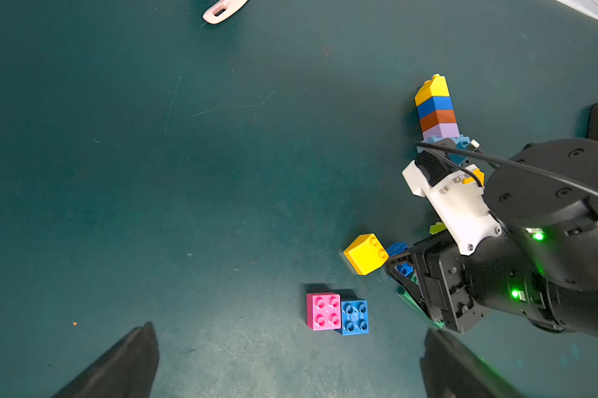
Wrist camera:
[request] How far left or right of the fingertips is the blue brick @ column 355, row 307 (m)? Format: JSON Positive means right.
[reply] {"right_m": 0.070}
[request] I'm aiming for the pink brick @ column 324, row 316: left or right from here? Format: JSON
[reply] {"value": "right"}
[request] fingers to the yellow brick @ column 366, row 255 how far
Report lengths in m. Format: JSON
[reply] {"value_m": 0.232}
